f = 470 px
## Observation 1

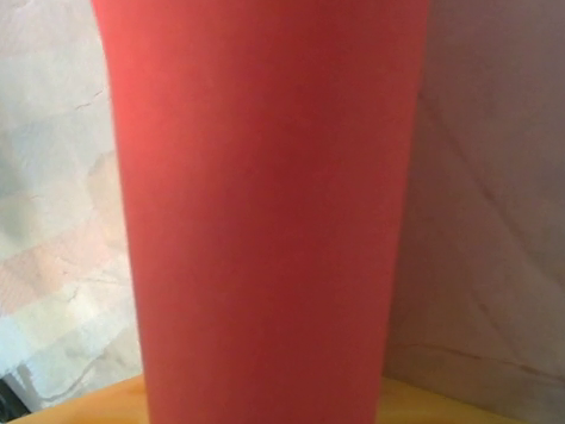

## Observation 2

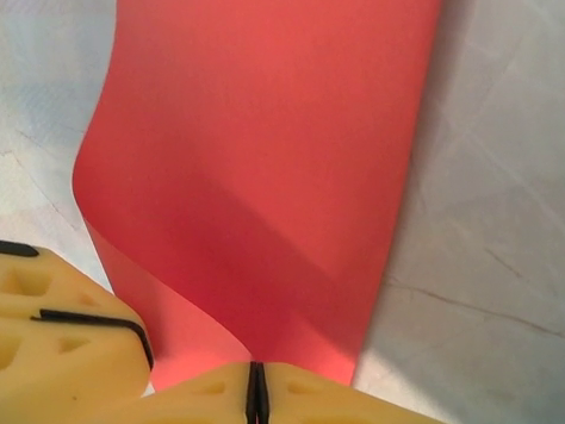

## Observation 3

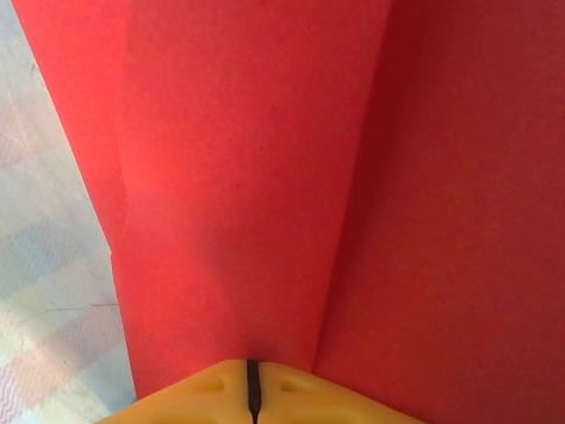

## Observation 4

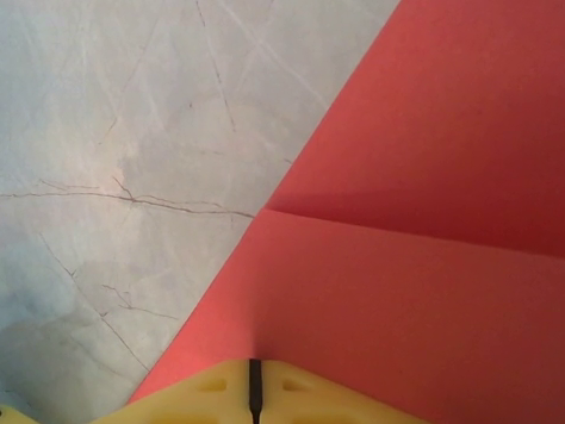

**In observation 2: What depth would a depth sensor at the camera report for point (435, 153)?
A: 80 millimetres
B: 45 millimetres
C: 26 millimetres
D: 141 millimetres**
A

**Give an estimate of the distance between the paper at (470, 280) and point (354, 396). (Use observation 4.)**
26 millimetres

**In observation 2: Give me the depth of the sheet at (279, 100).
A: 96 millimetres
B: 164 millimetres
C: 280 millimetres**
A

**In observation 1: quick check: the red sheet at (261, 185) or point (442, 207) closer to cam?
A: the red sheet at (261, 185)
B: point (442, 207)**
A

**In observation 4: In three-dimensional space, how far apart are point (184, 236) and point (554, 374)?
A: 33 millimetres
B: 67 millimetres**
B

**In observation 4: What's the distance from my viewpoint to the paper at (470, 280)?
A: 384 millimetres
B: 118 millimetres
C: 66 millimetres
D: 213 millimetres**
C

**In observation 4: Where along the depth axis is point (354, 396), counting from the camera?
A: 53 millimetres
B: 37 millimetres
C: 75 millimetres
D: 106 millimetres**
C

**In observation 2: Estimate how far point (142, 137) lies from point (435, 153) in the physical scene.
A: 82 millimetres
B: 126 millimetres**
A

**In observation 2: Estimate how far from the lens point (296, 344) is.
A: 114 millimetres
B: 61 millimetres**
A

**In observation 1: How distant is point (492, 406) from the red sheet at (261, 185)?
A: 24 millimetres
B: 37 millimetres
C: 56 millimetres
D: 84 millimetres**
C

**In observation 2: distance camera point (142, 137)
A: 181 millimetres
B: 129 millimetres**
B

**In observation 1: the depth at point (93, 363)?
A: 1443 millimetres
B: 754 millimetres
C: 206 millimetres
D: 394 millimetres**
C

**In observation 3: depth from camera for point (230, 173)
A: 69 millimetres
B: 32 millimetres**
A

